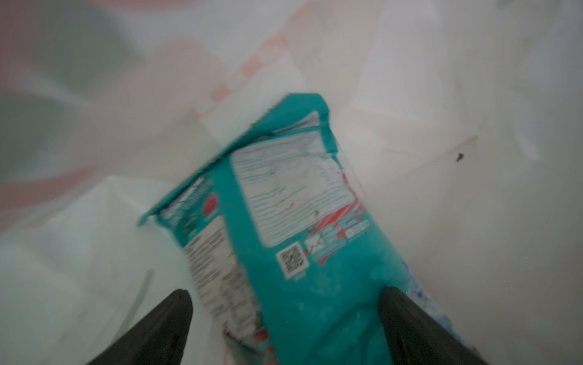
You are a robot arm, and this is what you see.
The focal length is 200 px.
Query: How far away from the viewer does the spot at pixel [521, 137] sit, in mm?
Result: 108 millimeters
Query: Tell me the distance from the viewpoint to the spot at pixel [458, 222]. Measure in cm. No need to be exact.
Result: 11 centimeters
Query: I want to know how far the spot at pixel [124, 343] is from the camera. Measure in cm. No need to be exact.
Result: 6 centimeters
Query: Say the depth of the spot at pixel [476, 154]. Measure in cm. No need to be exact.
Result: 11 centimeters
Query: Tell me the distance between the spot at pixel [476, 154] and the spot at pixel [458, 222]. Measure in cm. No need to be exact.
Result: 4 centimeters
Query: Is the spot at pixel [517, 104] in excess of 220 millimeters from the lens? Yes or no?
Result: no
